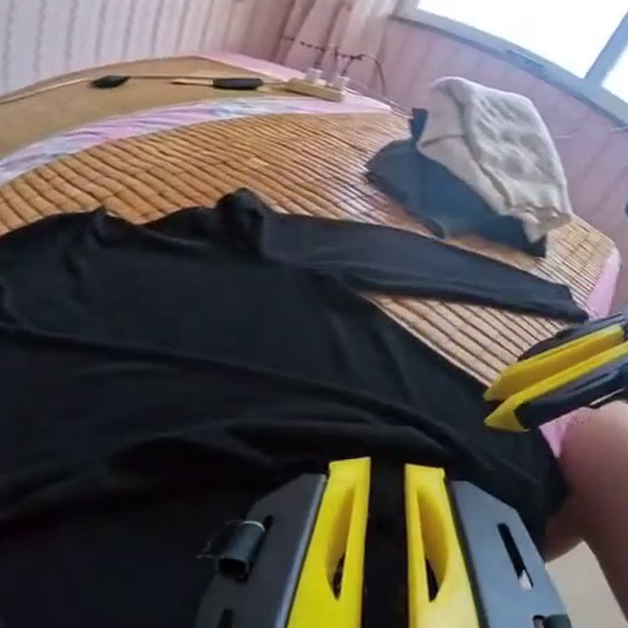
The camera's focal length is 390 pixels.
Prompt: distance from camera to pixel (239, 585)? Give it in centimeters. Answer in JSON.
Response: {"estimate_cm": 6.8}

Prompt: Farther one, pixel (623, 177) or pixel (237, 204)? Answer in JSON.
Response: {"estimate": "pixel (623, 177)"}

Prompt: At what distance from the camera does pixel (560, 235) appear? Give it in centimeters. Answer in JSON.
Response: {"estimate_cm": 76.3}

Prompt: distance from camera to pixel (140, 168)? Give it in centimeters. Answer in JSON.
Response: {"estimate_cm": 55.8}

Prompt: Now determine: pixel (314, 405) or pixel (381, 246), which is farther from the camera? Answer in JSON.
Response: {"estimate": "pixel (381, 246)"}

